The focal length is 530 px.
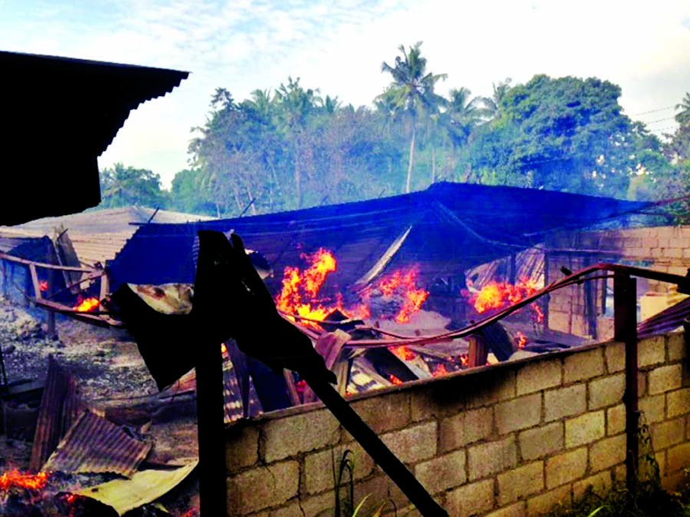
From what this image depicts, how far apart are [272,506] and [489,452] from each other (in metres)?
1.60

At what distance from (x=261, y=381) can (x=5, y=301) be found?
10348 millimetres

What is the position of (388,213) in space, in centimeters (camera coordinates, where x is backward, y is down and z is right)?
(-1323, -110, 107)

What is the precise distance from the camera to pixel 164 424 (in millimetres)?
7842

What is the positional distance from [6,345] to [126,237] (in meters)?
4.55

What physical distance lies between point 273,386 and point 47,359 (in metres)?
6.45

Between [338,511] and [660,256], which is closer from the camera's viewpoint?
[338,511]

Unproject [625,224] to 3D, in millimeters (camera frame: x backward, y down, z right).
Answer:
(-20555, -1303, 10771)

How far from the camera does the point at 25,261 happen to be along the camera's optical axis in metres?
11.6

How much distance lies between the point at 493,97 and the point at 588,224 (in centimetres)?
4150

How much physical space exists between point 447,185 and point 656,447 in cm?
800

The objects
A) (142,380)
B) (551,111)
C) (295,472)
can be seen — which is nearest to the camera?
(295,472)

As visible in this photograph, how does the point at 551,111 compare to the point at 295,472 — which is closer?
the point at 295,472

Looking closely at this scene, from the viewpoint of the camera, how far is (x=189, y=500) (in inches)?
226

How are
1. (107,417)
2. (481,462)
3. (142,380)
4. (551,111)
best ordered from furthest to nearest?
(551,111)
(142,380)
(107,417)
(481,462)

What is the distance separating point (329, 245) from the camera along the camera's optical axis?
45.3 feet

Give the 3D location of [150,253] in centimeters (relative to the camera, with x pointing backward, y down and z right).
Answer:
(-1319, -11, -480)

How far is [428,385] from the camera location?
340 cm

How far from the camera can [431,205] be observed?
12709 mm

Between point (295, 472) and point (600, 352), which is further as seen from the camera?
point (600, 352)

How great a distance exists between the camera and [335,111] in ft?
167

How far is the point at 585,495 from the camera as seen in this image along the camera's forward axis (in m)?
4.11

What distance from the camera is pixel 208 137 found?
4620cm
